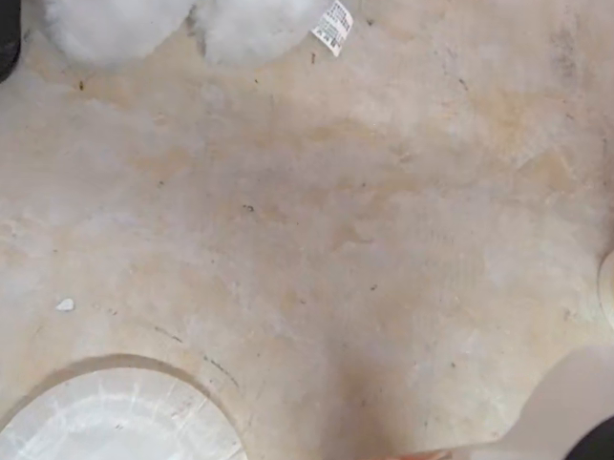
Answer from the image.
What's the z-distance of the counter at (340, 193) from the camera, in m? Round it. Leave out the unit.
0.35

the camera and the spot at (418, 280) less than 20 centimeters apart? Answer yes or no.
No.

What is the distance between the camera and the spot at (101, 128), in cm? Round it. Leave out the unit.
31

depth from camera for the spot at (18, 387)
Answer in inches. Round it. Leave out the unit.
11

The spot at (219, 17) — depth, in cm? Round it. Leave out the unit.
32

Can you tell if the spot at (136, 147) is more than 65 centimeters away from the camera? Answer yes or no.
No.

